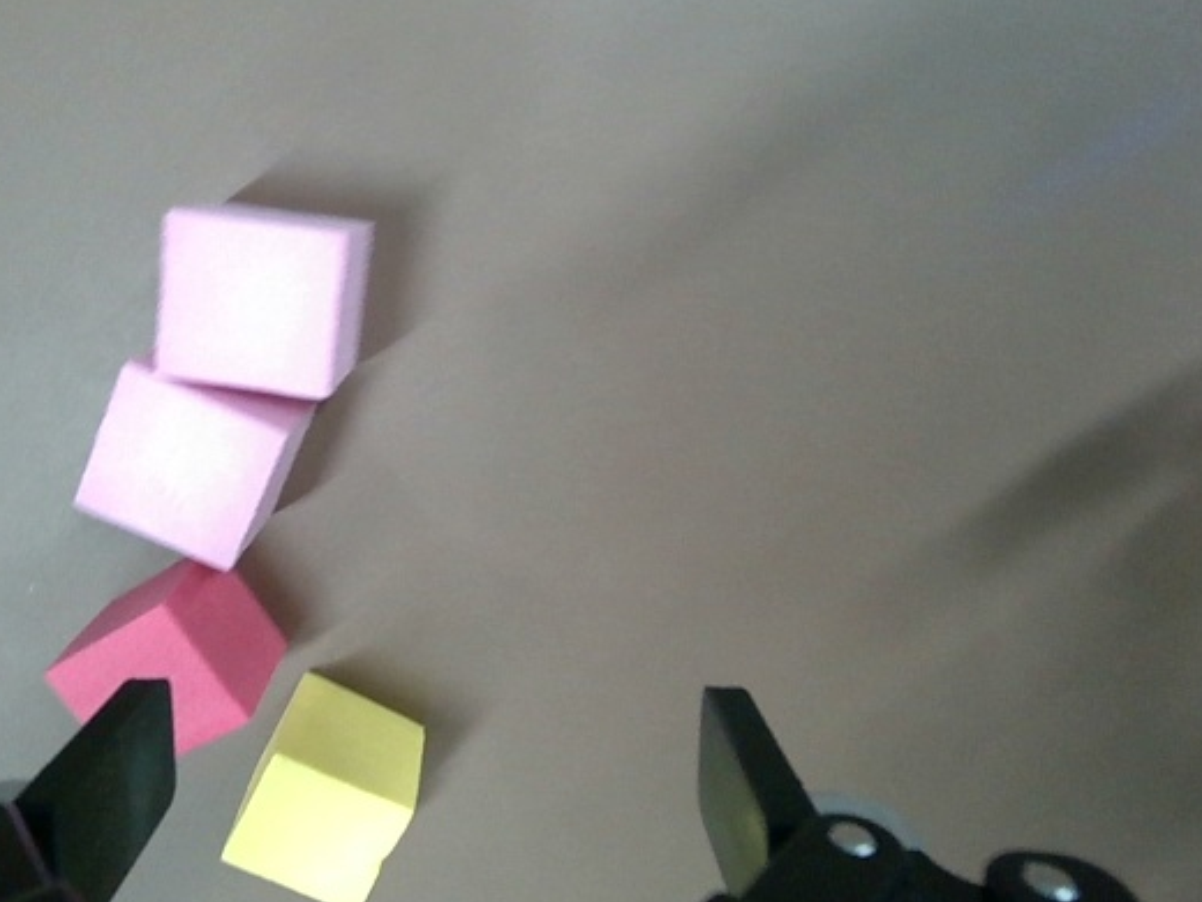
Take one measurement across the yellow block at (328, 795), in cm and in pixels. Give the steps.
Physical span ≈ 6.5 cm
Edges: (260, 762), (404, 832)
Apparent span = √((404 − 260)² + (832 − 762)²) = 160 px
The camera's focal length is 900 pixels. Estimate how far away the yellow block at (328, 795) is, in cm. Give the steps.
Distance = focal length × physical span ÷ apparent span = 900 × 6.5 ÷ 160 = 36.6 cm
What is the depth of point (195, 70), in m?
0.35
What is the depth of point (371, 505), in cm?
39.3
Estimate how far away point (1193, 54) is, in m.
0.34
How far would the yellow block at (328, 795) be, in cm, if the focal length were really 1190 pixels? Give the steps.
Distance = focal length × physical span ÷ apparent span = 1190 × 6.5 ÷ 160 = 48.3 cm
